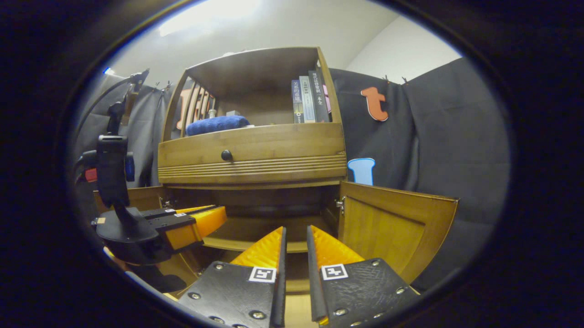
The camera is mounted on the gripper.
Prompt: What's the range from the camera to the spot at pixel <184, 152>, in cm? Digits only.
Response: 31.8

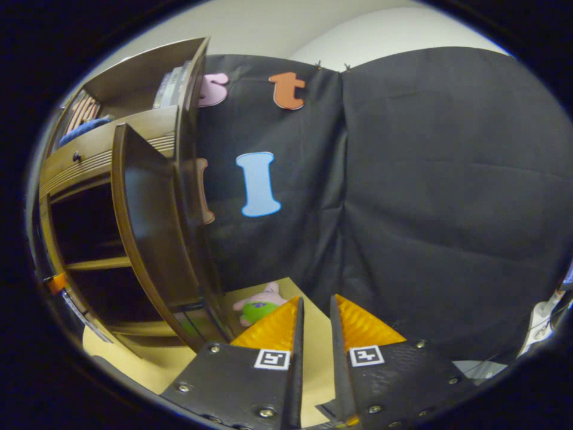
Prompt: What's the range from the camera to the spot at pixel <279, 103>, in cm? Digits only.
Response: 78.5

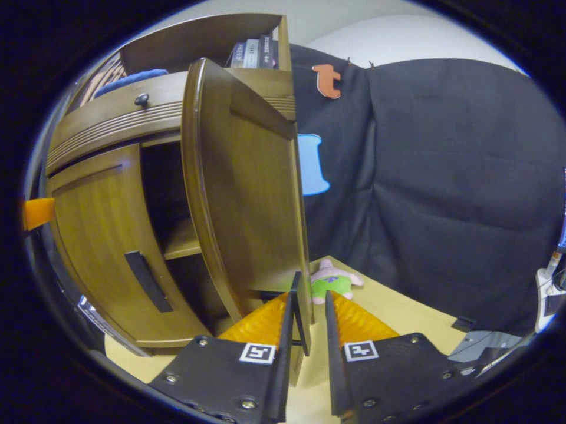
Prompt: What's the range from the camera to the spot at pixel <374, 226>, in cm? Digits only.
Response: 110.0

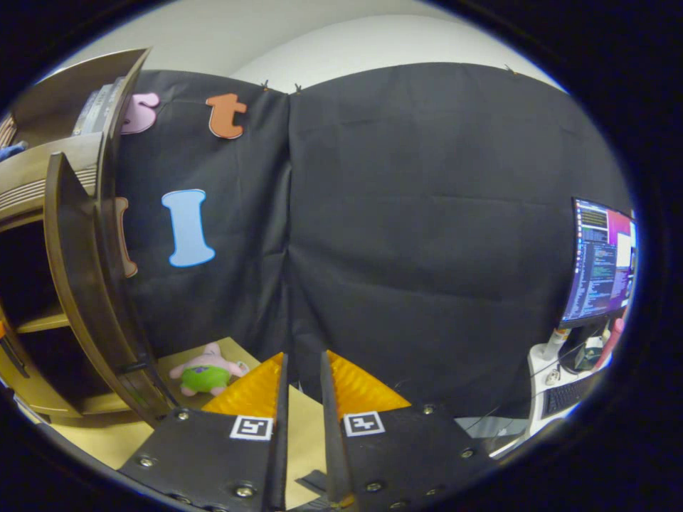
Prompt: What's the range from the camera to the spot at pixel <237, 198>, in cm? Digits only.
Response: 82.0

